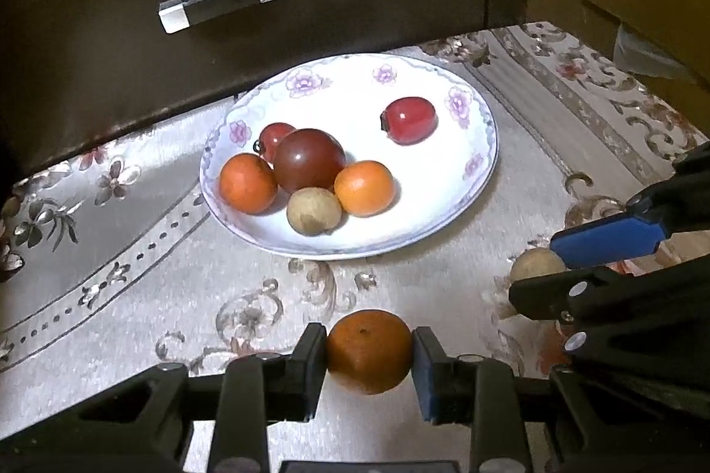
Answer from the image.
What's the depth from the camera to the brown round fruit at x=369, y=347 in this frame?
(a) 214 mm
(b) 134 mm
b
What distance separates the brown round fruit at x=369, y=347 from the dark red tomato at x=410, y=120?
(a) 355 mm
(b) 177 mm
b
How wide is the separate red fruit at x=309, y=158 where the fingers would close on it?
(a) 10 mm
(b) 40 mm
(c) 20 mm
b
